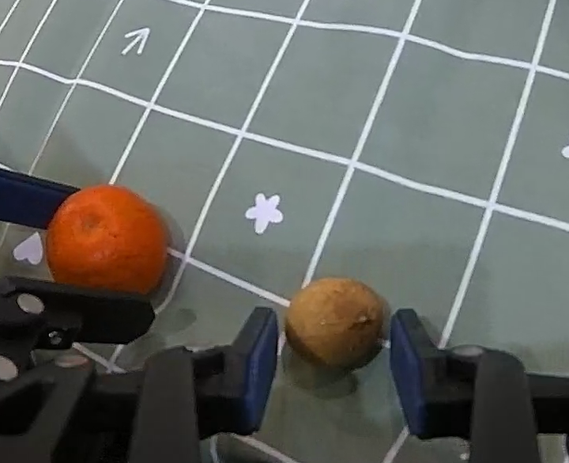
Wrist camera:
What's the camera's distance to the small brown longan near <337, 324>? (Unit: millimetres) Reply in plain English. From the viewpoint of this photo, the small brown longan near <337, 324> is 163 mm away.
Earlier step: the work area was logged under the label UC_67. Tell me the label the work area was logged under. The work area was logged under the label UC_67.
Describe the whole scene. A grey-green cloth with white grid lines and small white printed shapes, including a flower, a heart and an arrow, covers the surface. A round brown object rests between two dark gripper jaws at the bottom, and an orange citrus fruit sits at the left between dark blue and black parts.
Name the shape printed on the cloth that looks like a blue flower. It's a white flower, not blue.
Is the point at <322, 281> further back in the scene than the point at <503, 435>? yes
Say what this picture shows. A gripper's dark jaws sit on either side of a small round brown object on a grey-green checked cloth, with an orange fruit held near another dark gripper-like part on the left.
